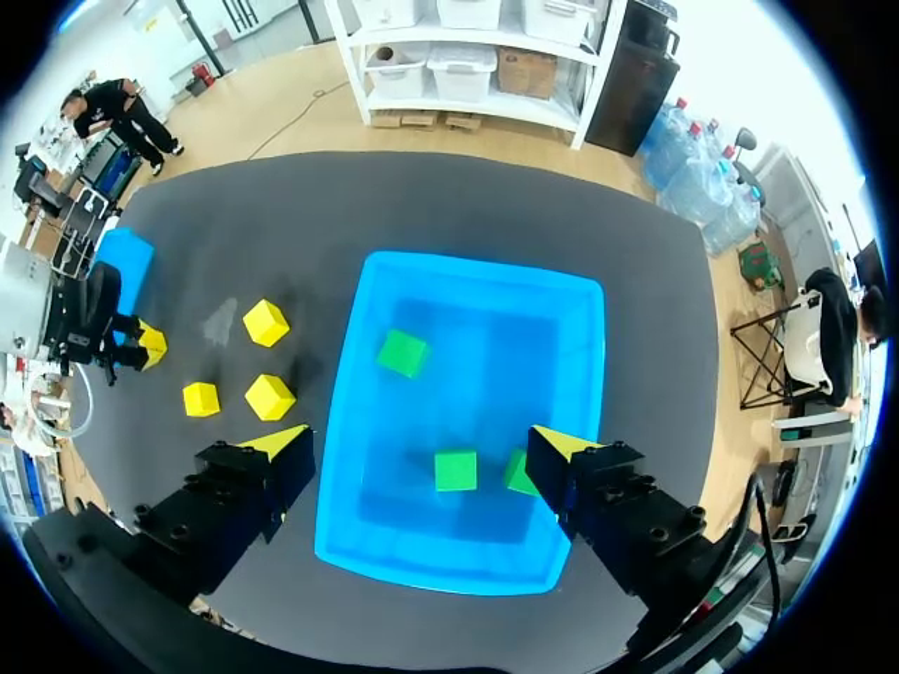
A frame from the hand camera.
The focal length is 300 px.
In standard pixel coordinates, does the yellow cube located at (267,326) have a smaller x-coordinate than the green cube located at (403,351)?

yes

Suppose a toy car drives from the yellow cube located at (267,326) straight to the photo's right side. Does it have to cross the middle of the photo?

yes

